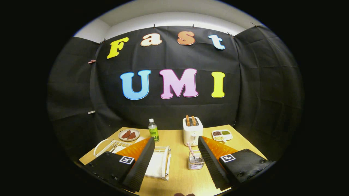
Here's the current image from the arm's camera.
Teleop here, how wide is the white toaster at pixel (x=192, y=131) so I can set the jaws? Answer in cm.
Approx. 12 cm
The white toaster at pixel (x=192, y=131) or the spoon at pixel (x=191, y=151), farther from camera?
The white toaster
